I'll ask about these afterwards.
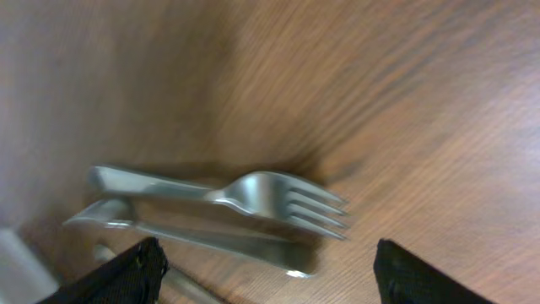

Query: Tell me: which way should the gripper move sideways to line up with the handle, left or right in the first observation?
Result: left
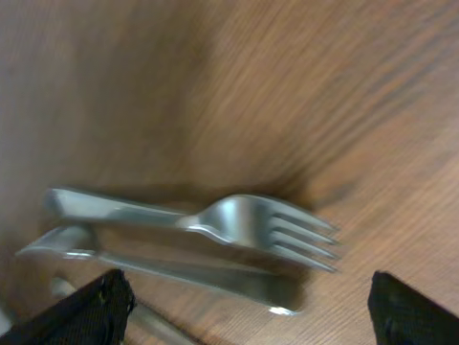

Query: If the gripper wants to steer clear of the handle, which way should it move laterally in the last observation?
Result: right
